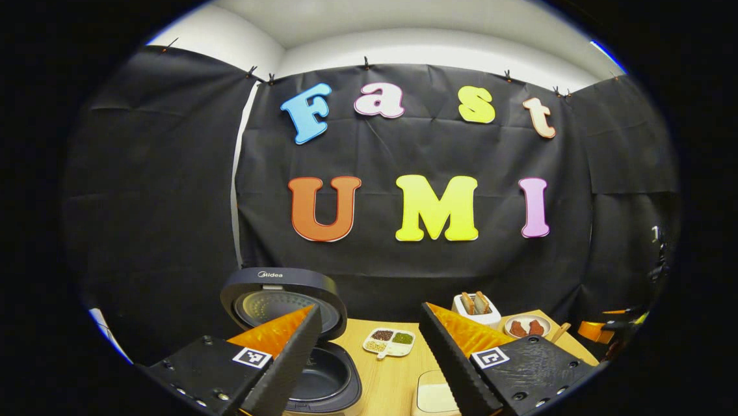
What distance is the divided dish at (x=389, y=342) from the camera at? 53.1 centimeters
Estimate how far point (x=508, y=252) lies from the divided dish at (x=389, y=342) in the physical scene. 60.2 centimeters
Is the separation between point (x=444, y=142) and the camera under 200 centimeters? yes
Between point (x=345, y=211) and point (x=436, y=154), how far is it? 46.3 centimeters
